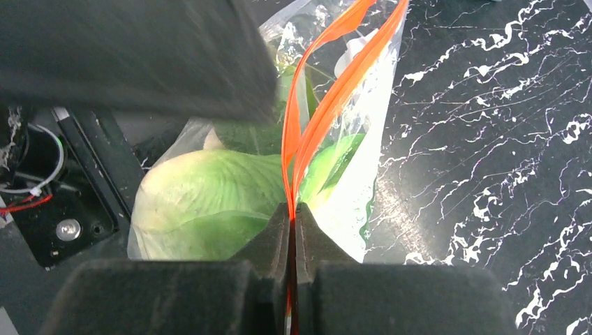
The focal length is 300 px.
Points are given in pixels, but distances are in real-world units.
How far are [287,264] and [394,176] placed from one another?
0.30 meters

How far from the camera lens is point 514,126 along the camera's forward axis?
0.41 metres

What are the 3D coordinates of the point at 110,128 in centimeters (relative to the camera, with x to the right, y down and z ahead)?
(-19.4, -4.4, 31.3)

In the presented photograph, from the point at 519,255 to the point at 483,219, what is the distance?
65 millimetres

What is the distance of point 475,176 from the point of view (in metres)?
0.39

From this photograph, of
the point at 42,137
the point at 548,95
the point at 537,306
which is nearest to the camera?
the point at 42,137

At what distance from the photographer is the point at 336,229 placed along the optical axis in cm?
15.4

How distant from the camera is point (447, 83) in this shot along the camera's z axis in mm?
404

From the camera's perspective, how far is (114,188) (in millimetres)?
304

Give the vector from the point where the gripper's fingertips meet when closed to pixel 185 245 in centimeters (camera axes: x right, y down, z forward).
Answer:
(-6.0, 2.2, 1.8)

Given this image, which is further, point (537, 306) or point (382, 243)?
point (537, 306)

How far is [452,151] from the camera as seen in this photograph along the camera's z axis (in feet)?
1.27

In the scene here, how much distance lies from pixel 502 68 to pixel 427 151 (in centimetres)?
18.5

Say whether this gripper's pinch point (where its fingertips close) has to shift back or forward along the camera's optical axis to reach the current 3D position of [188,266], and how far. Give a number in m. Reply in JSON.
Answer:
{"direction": "back", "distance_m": 0.115}

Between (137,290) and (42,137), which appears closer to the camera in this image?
(137,290)

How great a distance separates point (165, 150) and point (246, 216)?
196 millimetres

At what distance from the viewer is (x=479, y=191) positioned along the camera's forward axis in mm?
383

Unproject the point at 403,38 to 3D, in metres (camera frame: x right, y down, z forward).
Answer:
(0.143, -0.178, 0.404)

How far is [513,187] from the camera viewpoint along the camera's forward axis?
395 mm

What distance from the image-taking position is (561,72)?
449 mm

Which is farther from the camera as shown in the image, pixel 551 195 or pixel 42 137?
pixel 551 195

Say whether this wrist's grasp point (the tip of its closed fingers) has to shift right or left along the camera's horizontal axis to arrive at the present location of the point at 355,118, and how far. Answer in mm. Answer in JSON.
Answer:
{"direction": "right", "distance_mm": 30}

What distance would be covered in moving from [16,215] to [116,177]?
8.8 centimetres

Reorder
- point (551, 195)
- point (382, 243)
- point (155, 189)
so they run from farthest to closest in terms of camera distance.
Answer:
point (551, 195) > point (382, 243) > point (155, 189)

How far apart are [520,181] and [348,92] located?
0.38 m

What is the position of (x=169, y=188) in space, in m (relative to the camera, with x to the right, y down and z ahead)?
(-0.074, 0.010, 0.175)

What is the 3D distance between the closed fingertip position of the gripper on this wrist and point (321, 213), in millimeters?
14
